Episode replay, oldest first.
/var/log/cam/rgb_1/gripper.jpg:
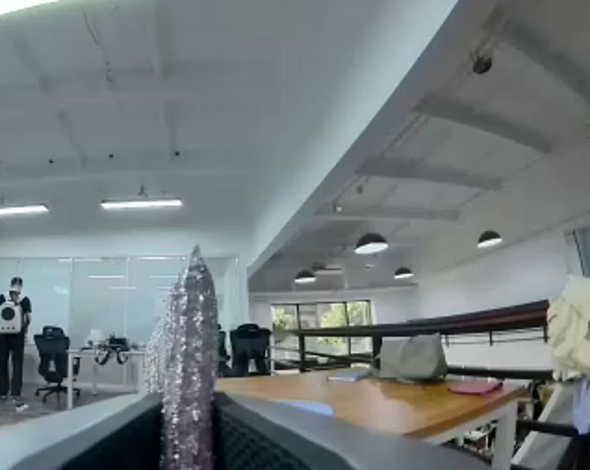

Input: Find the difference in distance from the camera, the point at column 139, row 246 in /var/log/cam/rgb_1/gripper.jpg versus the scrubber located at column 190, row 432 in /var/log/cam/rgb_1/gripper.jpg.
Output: The point at column 139, row 246 in /var/log/cam/rgb_1/gripper.jpg sits 4.14 meters further back.
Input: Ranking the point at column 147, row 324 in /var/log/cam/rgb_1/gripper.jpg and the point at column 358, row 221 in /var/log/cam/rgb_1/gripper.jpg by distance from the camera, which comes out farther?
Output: The more distant is the point at column 358, row 221 in /var/log/cam/rgb_1/gripper.jpg.
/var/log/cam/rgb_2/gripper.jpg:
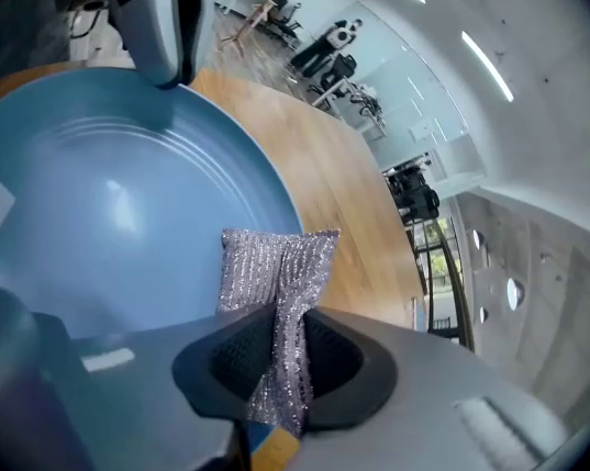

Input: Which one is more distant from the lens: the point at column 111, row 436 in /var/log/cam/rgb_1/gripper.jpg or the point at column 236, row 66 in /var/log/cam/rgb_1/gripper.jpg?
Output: Probably the point at column 236, row 66 in /var/log/cam/rgb_1/gripper.jpg.
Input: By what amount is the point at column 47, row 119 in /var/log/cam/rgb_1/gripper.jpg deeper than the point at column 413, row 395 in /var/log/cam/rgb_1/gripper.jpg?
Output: 1.63 meters farther.
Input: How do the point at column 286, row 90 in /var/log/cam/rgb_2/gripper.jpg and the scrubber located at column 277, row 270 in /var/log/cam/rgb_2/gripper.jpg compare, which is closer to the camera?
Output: The nearer one is the scrubber located at column 277, row 270 in /var/log/cam/rgb_2/gripper.jpg.
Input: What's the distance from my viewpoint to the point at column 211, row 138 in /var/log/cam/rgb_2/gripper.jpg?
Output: Its depth is about 0.10 meters.
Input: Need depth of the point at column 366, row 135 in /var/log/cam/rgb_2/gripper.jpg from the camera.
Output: Close to 2.85 meters.
